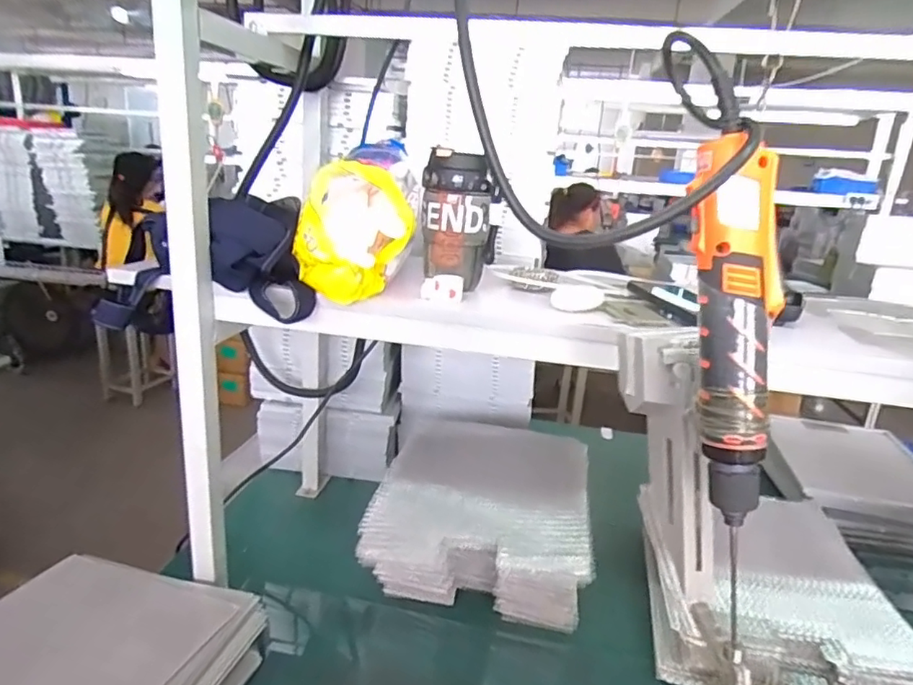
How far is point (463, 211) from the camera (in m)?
0.624
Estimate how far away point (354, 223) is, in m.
0.575
